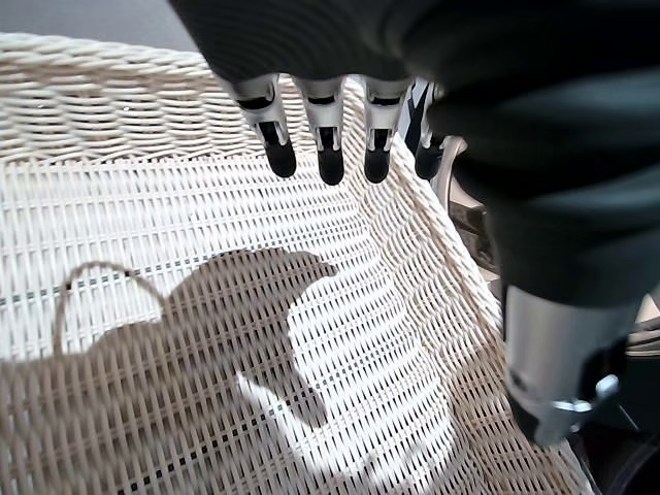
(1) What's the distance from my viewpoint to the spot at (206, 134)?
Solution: 23.8 centimeters
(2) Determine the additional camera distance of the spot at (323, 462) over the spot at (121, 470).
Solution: 4.4 centimeters
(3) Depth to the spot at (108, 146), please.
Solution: 20.9 centimeters
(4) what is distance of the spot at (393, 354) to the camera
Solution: 25.1 centimeters
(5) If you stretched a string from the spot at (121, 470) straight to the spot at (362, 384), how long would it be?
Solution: 14.5 centimeters
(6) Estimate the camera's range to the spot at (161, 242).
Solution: 20.9 centimeters
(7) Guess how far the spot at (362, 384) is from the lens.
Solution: 23.2 centimeters
